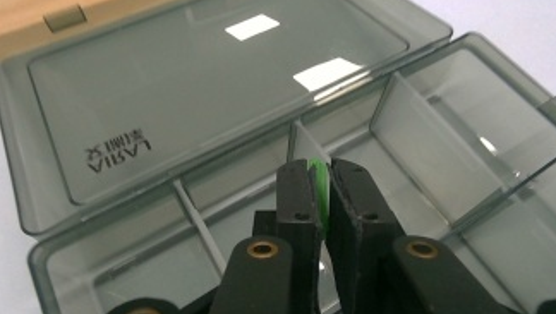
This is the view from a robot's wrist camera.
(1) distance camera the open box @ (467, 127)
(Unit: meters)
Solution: 0.191m
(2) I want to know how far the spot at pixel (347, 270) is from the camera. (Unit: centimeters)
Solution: 8.0cm
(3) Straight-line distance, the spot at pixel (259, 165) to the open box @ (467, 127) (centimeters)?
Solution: 10.9cm
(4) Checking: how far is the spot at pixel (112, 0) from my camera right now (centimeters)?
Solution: 22.2cm
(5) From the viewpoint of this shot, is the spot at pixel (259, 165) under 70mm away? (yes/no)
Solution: no
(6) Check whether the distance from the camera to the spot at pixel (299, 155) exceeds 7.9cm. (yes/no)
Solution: yes
